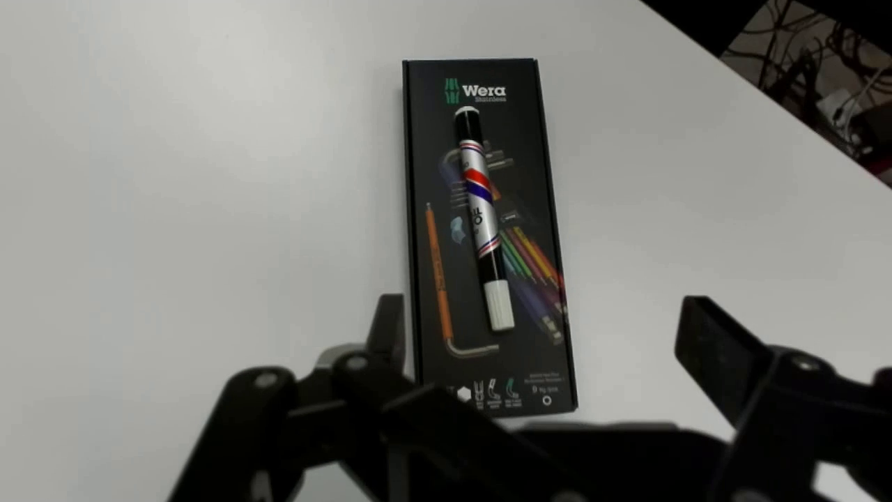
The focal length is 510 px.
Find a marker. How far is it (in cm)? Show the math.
Location: (484, 222)
Edges: (465, 107), (502, 330)
Span in the image = √((502 − 465)² + (330 − 107)²) = 226 px
Real span ≈ 14.9 cm
Depth = focal length × real span / span in the image = 510 × 14.9 / 226 = 33.6 cm
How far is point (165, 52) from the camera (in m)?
0.381
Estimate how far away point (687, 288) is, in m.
0.362
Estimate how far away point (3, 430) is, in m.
0.307
